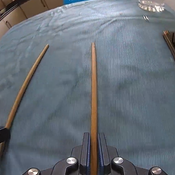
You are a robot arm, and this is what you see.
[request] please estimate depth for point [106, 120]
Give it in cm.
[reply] That's 13.3 cm.
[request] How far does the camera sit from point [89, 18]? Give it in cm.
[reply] Maybe 28.4 cm.
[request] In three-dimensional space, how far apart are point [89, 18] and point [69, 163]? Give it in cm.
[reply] Roughly 31.4 cm in a straight line.
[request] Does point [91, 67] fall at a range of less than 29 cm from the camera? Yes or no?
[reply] yes
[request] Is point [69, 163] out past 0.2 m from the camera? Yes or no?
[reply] no
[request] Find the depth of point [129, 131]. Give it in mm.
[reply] Around 119 mm.
